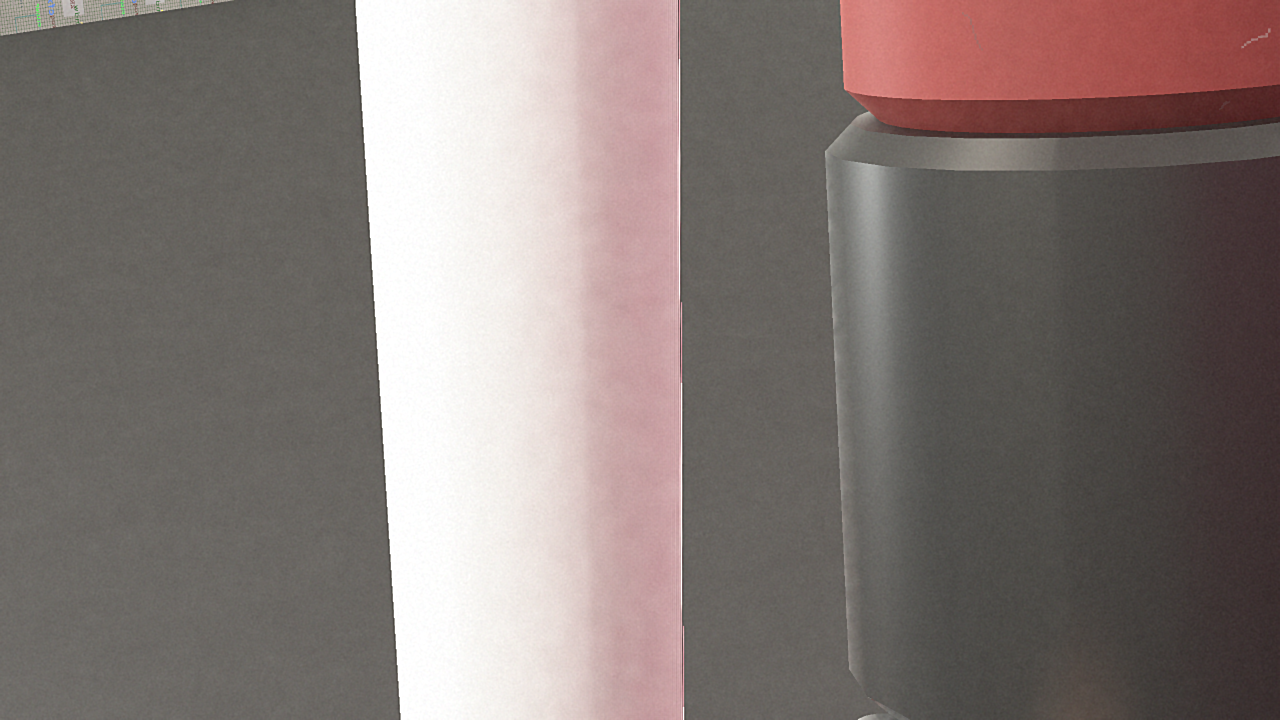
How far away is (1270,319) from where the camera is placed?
0.604 ft

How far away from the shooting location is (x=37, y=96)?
3828 mm

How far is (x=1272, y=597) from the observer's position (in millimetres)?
189

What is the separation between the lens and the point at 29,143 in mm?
3231

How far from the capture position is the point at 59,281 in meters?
2.200

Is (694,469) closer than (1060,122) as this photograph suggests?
No

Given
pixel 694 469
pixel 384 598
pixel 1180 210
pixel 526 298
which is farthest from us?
pixel 694 469

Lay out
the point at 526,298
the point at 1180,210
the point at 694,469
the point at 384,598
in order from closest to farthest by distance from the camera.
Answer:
1. the point at 1180,210
2. the point at 526,298
3. the point at 384,598
4. the point at 694,469

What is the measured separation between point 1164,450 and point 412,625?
32.1 cm

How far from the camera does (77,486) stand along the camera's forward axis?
1.496 metres

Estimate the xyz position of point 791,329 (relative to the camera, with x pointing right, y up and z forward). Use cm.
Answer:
(11.9, 2.4, 181.8)

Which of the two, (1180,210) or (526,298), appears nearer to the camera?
(1180,210)

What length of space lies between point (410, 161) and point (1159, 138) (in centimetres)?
27.5

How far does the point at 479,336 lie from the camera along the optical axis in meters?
0.449

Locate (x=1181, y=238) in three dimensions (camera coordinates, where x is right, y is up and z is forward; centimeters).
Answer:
(4.3, 1.0, 18.1)

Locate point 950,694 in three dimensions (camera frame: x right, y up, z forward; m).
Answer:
(0.026, -0.028, 0.196)

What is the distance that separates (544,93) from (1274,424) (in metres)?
0.259

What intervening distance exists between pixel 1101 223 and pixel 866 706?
2.934 ft

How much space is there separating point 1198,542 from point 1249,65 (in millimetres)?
38

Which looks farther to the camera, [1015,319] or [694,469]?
[694,469]

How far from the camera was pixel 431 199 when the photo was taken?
441mm

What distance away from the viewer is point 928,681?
7.79 inches

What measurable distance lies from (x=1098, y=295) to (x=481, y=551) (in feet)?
0.974
